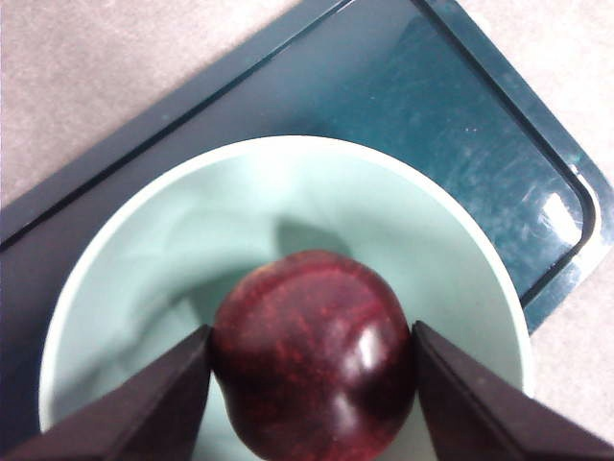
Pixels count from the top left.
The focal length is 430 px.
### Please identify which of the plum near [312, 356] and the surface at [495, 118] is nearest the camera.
the plum near [312, 356]

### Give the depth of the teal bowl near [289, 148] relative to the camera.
0.116 meters

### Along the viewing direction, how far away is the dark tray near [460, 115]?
0.186 meters

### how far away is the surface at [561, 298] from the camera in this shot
0.179 meters

